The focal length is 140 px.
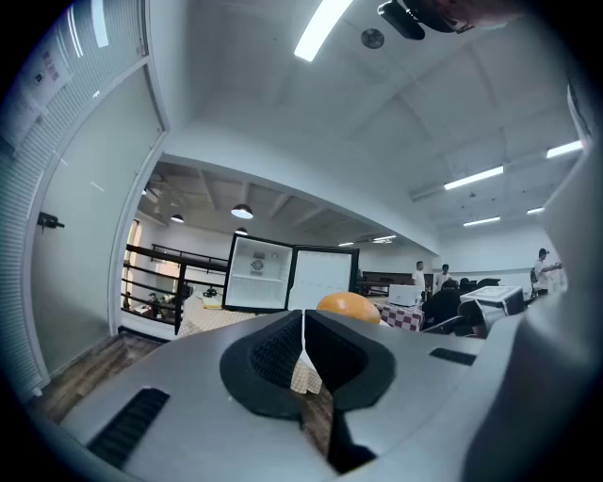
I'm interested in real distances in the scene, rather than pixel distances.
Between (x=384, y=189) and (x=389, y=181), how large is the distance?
0.457 metres

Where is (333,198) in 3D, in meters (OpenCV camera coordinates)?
(0.496, -0.700, 2.245)

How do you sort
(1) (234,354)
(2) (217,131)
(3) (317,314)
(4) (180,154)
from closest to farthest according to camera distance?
1. (1) (234,354)
2. (3) (317,314)
3. (4) (180,154)
4. (2) (217,131)

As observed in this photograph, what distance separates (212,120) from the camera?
1.556m

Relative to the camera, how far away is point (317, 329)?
90mm

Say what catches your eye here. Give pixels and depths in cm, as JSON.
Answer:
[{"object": "small white fridge", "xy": [284, 275], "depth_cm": 98.1}]

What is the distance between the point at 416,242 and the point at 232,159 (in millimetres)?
4811

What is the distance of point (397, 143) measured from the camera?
7.379ft

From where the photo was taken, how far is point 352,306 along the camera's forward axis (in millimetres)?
171

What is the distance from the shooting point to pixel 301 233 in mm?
5201

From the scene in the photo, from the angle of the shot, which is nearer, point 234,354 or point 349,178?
point 234,354

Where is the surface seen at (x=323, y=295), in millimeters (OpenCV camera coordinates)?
(122, 319, 795)

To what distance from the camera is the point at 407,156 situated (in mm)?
2461

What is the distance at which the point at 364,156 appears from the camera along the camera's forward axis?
2833mm

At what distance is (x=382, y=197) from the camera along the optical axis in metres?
2.931

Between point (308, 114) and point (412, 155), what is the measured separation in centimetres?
236.2

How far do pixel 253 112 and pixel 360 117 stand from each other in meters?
1.847

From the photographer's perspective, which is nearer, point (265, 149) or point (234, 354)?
point (234, 354)
